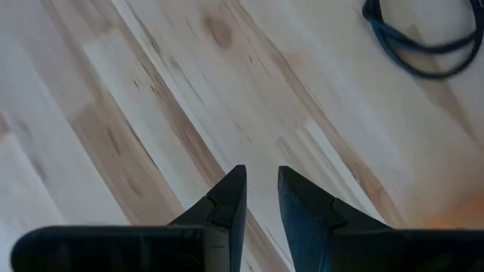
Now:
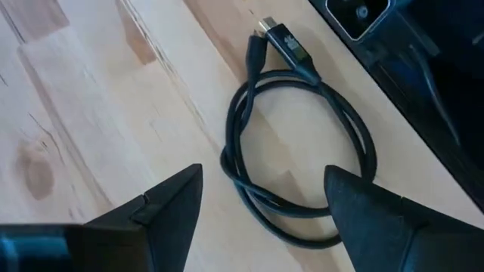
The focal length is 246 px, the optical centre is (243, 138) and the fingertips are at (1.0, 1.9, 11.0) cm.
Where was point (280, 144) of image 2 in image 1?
[407, 6]
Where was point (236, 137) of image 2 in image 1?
out of view
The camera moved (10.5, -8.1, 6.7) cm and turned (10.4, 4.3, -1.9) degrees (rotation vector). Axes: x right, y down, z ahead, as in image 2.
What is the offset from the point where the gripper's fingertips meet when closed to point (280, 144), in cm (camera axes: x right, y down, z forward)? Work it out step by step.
Same point in image 1: (407, 6)
Lens distortion: small
Corrected for the turn = (407, 6) rotated by (-10.4, -4.3, 1.9) degrees = (374, 68)
Parallax in x = 374 - 280 = 94 px
Pixels from centre = 374 - 243 = 131 px
Depth = (focal length * move right - pixels from centre * move ahead) / parallax = (246 * 10.5 - 131 * 6.7) / 94 = (2583 - 877.7) / 94 = 1705.3 / 94 = 18.1 cm
Right of the camera = (x - centre x) * depth / focal length = (280 - 243) * 18.1 / 246 = 2.7 cm
Down from the camera = (y - centre y) * depth / focal length = (144 - 138) * 18.1 / 246 = 0.4 cm
From the fingertips = (right, down, depth) - fingertips = (2.7, 0.4, 18.1) - (1.0, 1.9, 11.0) = (1.7, -1.5, 7.1) cm
Would closing now pinch that exact spot? no
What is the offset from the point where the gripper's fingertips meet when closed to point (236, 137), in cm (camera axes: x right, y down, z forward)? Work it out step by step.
Same point in image 1: out of view, so can't triangulate
Estimated depth ≈ 17.0 cm
Right of the camera = (x - centre x) * depth / focal length = (236 - 243) * 17.0 / 246 = -0.5 cm
Down from the camera = (y - centre y) * depth / focal length = (137 - 138) * 17.0 / 246 = -0.1 cm
From the fingertips = (right, down, depth) - fingertips = (-0.5, -0.1, 17.0) - (1.0, 1.9, 11.0) = (-1.5, -2.0, 6.0) cm
Would closing now pinch that exact spot? no
